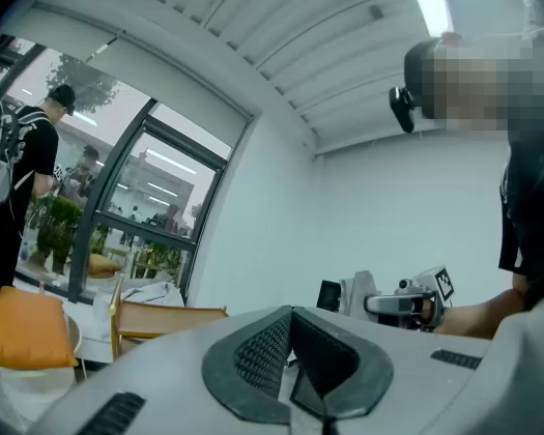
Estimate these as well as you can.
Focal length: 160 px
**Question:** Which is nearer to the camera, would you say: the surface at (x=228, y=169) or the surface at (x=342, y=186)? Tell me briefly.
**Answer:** Going with the surface at (x=228, y=169).

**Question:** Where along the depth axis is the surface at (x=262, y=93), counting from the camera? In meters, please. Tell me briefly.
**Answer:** About 1.47 m from the camera.

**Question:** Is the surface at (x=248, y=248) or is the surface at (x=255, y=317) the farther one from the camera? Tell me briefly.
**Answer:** It would be the surface at (x=248, y=248).

